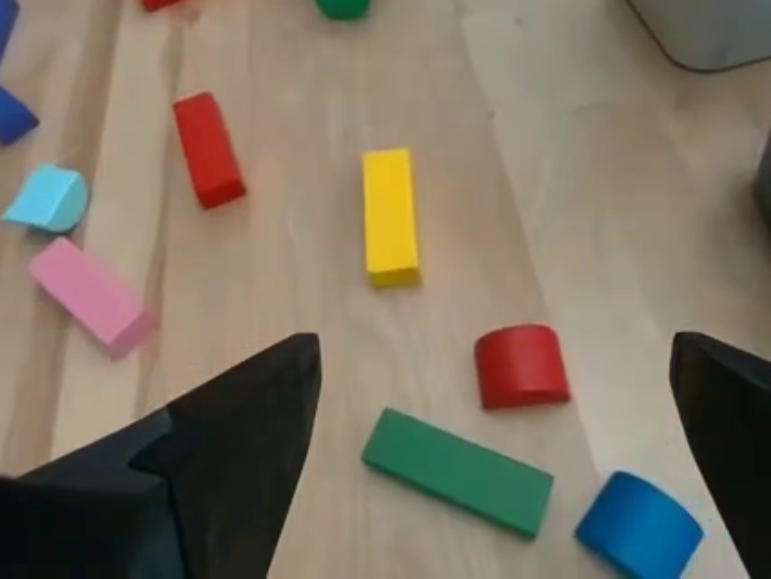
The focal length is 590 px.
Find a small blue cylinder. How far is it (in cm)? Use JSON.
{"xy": [639, 521], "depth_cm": 20.9}
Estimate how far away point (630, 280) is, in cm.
27.9
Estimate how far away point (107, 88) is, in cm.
38.0
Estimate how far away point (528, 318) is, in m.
0.274
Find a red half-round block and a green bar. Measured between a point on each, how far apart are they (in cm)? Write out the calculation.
Red half-round block: at (523, 367), depth ≈ 24.1 cm
Green bar: at (456, 469), depth ≈ 22.9 cm
Gap in the image plane ≈ 4.7 cm
Depth gap = 24.1 - 22.9 = 1.2 cm
Total distance = √(gap in the image plane² + depth gap²) = √(4.7² + 1.2²) = 4.9 cm
